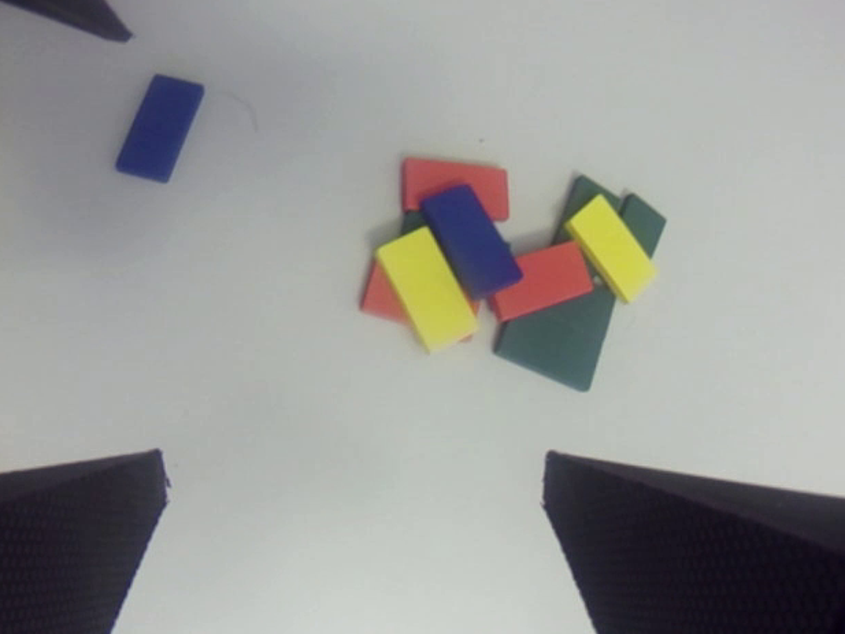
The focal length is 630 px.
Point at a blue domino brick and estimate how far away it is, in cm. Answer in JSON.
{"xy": [170, 100], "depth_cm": 22.5}
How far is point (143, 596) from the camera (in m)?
0.198
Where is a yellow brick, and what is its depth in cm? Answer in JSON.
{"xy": [414, 264], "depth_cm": 22.4}
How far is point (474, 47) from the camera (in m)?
0.258
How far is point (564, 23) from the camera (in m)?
0.270
